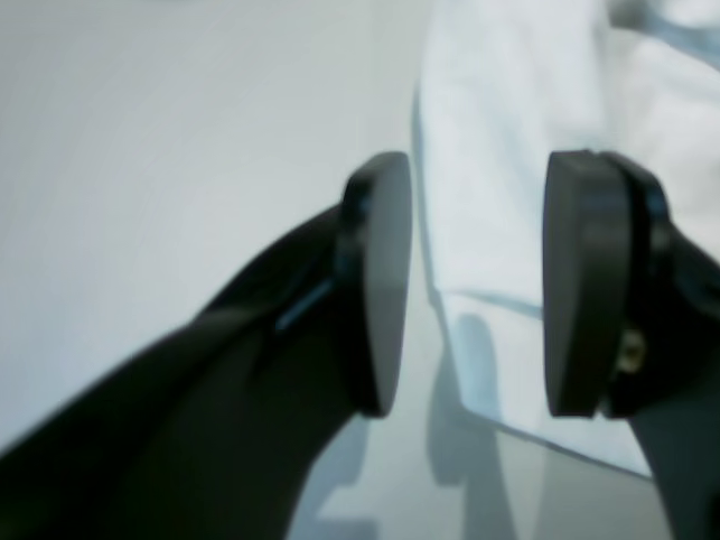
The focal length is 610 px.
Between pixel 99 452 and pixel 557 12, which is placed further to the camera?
pixel 557 12

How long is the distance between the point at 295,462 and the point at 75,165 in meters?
0.19

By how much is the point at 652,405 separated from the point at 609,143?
12.8 centimetres

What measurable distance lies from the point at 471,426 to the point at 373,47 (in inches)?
5.44

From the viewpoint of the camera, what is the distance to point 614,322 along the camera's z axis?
82 millimetres

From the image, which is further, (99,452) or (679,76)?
(679,76)

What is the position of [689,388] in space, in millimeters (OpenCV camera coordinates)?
(45, 16, 76)

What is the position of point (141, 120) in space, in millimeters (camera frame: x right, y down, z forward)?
(-76, -54, 240)

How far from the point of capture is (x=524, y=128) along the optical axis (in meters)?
0.19

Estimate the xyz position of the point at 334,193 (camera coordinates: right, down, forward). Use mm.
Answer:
(-8, -27, 218)

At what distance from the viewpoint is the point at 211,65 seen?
0.24 meters

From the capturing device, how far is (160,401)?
0.07 m

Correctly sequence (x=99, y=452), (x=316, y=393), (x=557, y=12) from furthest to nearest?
(x=557, y=12) → (x=316, y=393) → (x=99, y=452)

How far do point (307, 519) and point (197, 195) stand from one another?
0.11 m

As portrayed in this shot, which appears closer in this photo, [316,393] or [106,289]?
[316,393]

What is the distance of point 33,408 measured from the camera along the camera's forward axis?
0.23 m

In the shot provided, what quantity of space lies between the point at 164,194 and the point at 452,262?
0.10m

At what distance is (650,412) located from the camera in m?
0.09

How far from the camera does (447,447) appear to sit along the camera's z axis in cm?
19.5

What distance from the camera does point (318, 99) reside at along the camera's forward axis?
22.6 cm

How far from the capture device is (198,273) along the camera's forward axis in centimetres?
22.4

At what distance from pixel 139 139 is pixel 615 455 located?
0.644ft

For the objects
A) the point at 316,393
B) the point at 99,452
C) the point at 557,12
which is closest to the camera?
the point at 99,452
